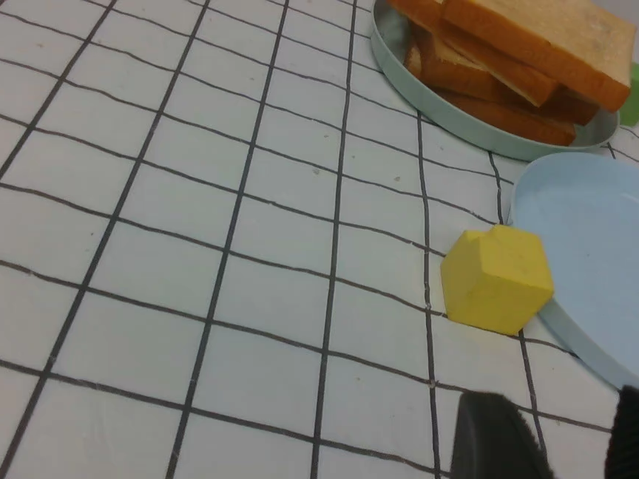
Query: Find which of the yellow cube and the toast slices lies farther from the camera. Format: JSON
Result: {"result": "toast slices"}
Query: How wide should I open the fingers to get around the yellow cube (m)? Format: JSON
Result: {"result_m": 0.047}
